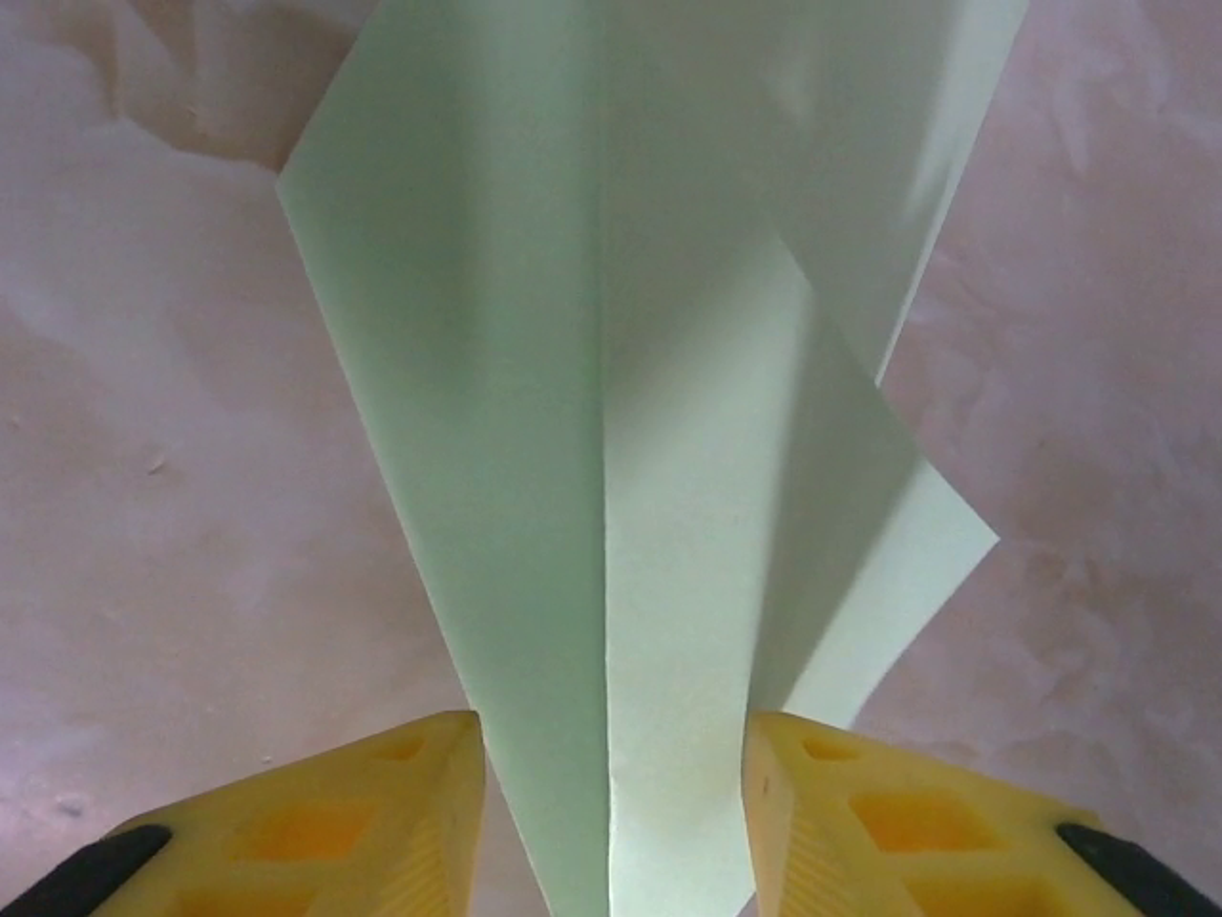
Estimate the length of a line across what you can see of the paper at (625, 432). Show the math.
Actual size ~ 7.9 cm
Edges: (403, 517), (851, 346)
Apparent size = sqrt((851 - 403)**2 + (517 - 346)**2) = 480 px
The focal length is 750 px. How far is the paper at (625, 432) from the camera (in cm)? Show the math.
Distance = focal length * actual size / apparent size = 750 * 7.9 / 480 = 12.3 cm
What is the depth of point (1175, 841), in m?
0.151
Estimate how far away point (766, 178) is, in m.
0.124
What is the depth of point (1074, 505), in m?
0.144
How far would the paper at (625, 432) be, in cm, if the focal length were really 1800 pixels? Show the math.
Distance = focal length * actual size / apparent size = 1800 * 7.9 / 480 = 29.6 cm
